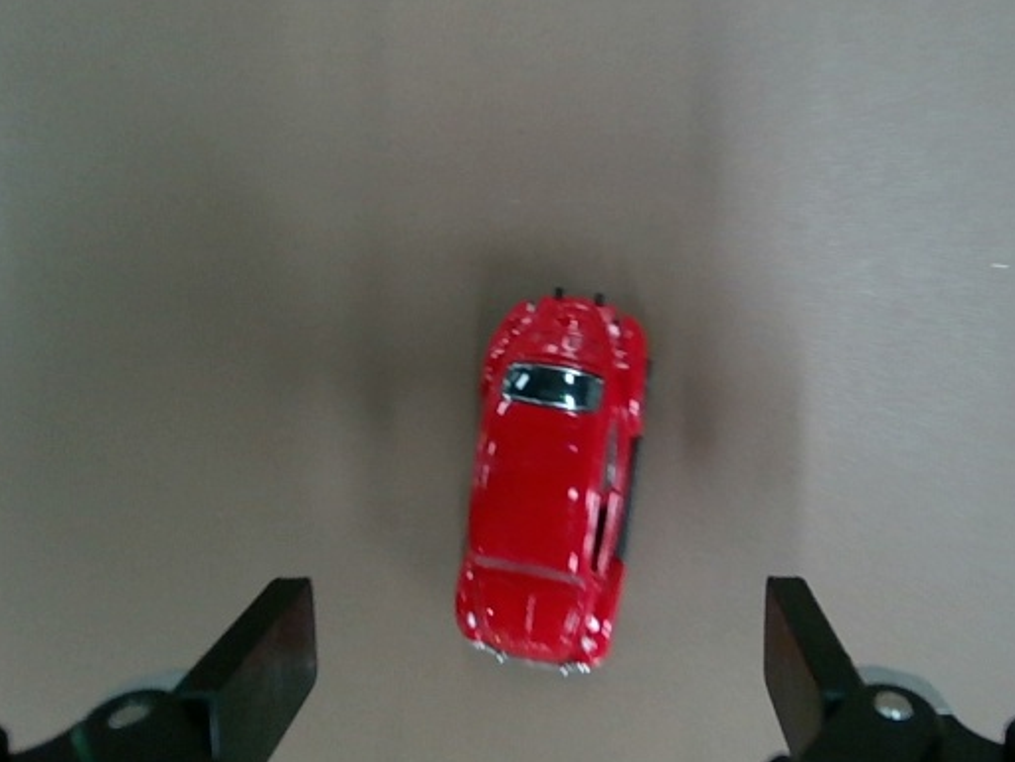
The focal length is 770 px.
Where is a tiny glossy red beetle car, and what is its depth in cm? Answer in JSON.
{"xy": [568, 363], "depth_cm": 15.8}
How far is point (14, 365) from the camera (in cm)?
22.9
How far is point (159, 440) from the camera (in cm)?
22.7
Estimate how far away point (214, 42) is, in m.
0.21
